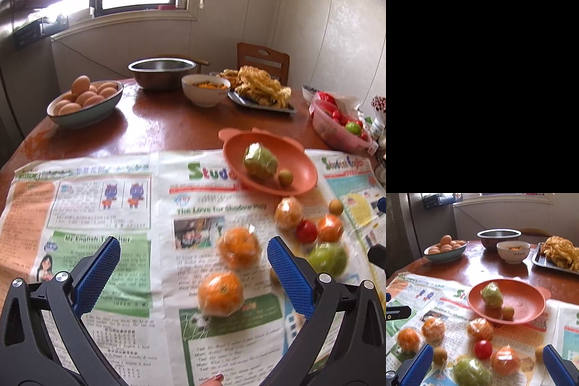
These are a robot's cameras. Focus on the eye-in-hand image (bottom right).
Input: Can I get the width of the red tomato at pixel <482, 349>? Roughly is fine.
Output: 27mm.
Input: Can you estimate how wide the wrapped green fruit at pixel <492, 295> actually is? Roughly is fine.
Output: 35mm.
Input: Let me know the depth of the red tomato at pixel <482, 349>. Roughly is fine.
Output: 191mm.
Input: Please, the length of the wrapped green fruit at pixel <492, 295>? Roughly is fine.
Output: 51mm.
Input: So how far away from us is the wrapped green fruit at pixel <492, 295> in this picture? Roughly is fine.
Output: 254mm.
